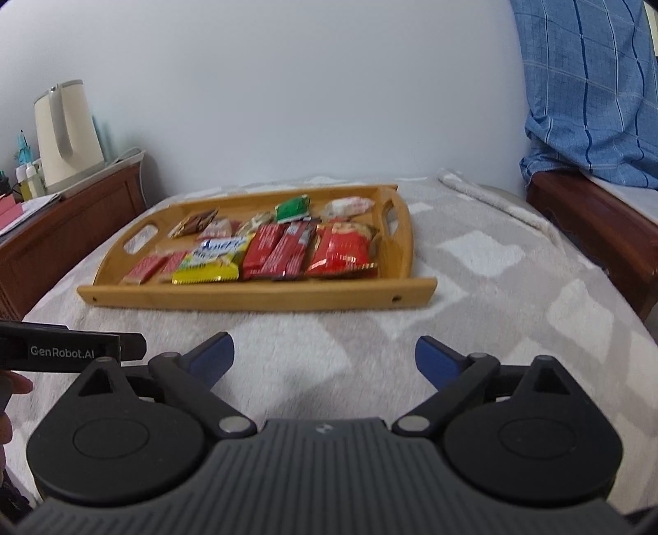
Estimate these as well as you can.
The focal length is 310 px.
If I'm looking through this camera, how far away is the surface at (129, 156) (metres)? around 0.670 m
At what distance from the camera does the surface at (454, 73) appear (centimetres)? around 51.5 cm
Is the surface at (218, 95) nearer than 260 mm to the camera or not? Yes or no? no
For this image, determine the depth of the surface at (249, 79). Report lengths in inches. around 23.1 in
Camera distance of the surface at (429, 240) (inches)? around 13.4 in
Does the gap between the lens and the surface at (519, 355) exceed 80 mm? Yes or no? yes
